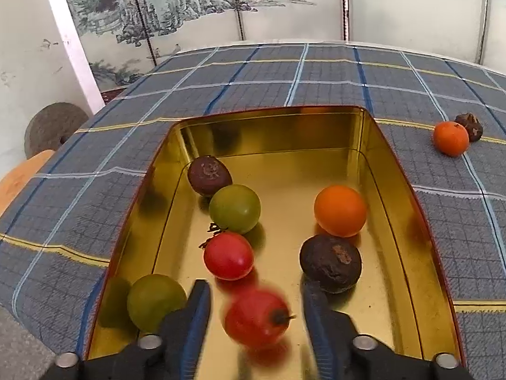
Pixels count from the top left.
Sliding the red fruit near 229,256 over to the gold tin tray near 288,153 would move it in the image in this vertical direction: up.
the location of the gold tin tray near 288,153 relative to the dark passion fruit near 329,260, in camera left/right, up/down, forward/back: 10 millimetres to the left, 82 millimetres up and 110 millimetres forward
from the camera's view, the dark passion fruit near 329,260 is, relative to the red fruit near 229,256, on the right.
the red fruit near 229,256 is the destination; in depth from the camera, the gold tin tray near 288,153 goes closer
